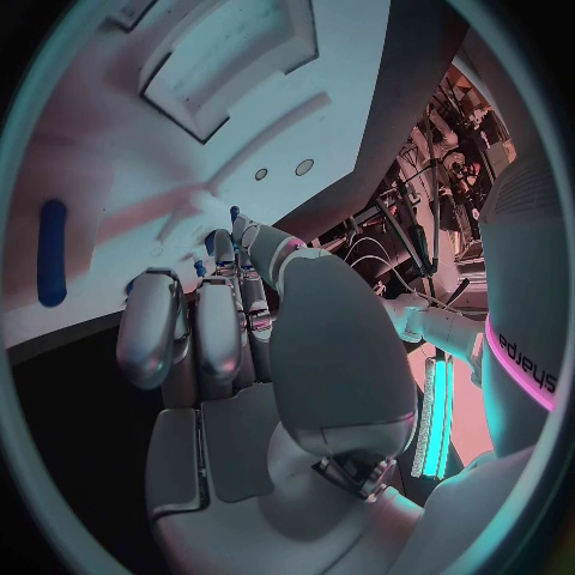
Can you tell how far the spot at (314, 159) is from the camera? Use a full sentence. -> The camera's distance to the spot at (314, 159) comes out to 15.4 cm.
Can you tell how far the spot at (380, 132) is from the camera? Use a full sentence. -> The camera's distance to the spot at (380, 132) comes out to 15.3 cm.
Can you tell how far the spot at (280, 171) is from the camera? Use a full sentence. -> The camera's distance to the spot at (280, 171) comes out to 14.5 cm.
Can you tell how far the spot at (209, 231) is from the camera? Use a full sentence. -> The camera's distance to the spot at (209, 231) comes out to 17.0 cm.
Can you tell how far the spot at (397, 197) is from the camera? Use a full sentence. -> The camera's distance to the spot at (397, 197) comes out to 64.5 cm.
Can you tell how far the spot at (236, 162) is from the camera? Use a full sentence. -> The camera's distance to the spot at (236, 162) comes out to 11.0 cm.
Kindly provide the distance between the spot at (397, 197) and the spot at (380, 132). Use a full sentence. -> Measured point to point, the spot at (397, 197) and the spot at (380, 132) are 69.5 cm apart.
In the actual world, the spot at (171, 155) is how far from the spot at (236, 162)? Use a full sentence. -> The spot at (171, 155) and the spot at (236, 162) are 5.0 cm apart.
